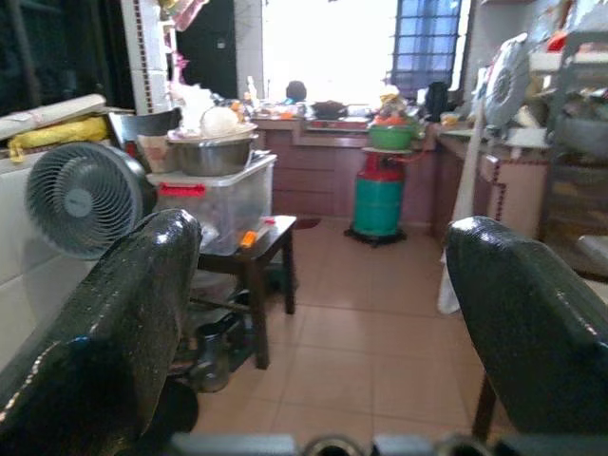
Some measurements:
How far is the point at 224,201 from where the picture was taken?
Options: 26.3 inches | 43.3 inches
43.3 inches
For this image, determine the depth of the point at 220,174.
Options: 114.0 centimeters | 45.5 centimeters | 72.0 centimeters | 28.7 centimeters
114.0 centimeters
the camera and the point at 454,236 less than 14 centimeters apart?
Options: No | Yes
Yes
